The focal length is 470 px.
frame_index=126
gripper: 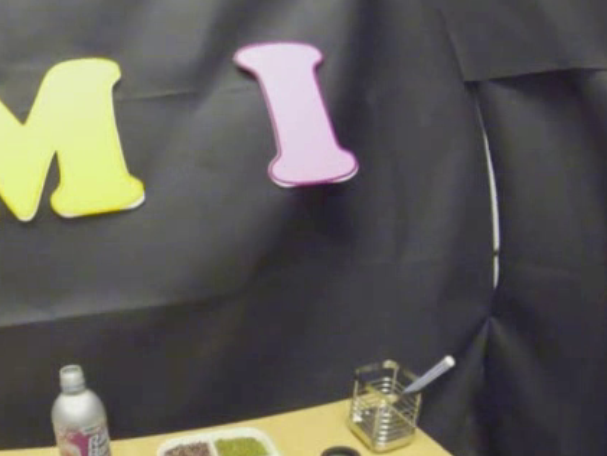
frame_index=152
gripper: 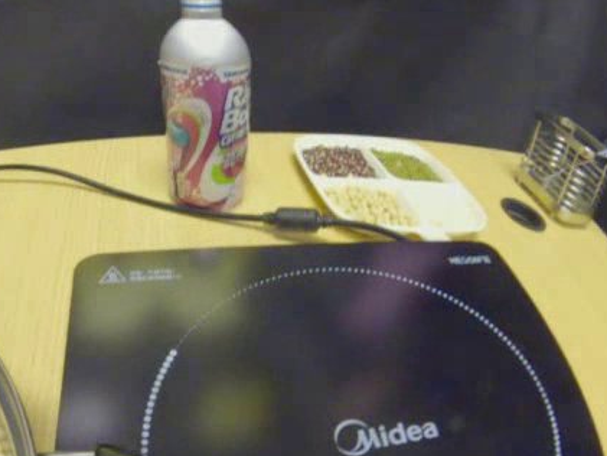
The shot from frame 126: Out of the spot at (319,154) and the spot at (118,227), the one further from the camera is the spot at (319,154).
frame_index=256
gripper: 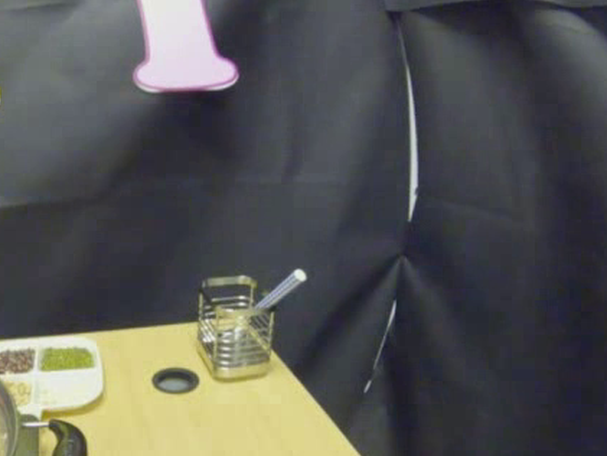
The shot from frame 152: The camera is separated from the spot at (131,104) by 0.575 metres.
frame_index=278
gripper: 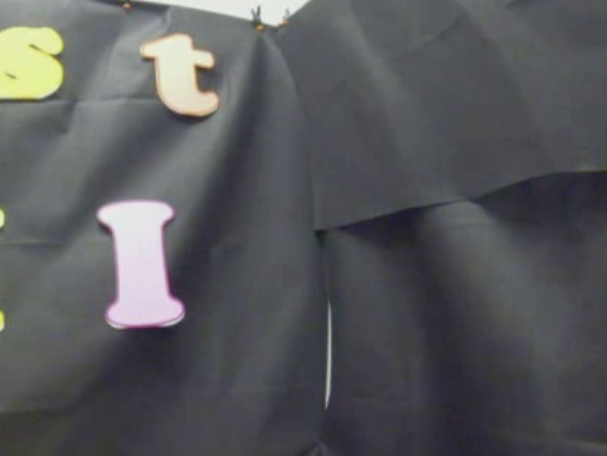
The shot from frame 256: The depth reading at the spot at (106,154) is 0.710 metres.
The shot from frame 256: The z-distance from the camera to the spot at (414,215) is 0.971 metres.
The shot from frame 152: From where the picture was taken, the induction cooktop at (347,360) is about 0.213 metres away.
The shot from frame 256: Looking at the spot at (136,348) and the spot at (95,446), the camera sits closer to the spot at (95,446).
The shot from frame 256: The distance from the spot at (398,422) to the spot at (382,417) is 0.055 metres.
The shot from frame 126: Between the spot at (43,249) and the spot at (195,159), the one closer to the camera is the spot at (43,249).
